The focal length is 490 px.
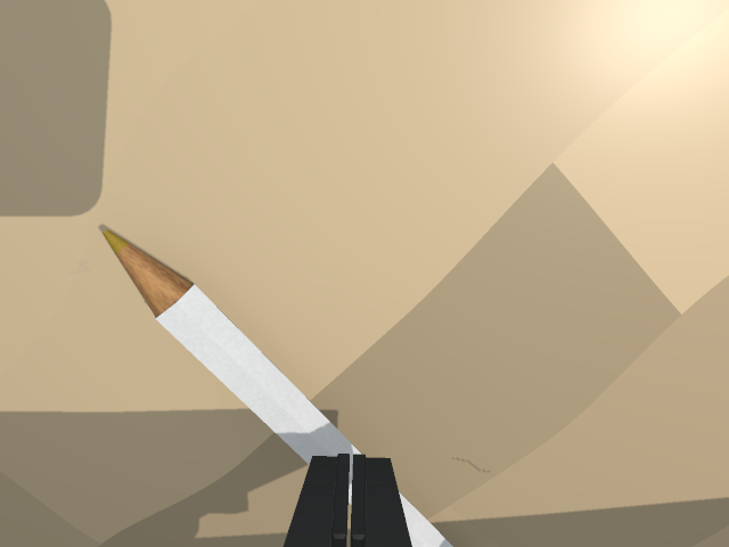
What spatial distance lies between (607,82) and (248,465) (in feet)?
0.370

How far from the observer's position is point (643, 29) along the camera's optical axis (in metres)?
0.081

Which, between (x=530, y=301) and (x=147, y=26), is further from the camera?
(x=530, y=301)

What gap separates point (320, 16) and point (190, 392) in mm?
83

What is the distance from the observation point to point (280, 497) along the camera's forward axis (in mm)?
124

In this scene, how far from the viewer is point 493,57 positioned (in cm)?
8.3

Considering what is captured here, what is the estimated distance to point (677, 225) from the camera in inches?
3.74

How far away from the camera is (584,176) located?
0.091 metres

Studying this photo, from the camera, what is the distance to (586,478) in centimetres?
12.1

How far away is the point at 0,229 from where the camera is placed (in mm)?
96

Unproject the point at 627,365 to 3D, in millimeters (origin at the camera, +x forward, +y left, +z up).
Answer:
(108, -58, -20)

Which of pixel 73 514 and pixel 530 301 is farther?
pixel 73 514

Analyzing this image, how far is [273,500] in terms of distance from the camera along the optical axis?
0.124 metres

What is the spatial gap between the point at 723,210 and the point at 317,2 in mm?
85

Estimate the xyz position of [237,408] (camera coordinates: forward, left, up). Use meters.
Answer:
(0.113, 0.029, -0.031)

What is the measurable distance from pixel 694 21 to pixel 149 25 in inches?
3.57

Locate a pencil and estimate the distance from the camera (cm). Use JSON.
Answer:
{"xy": [246, 369], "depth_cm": 9.7}

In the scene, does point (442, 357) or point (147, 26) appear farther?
point (442, 357)
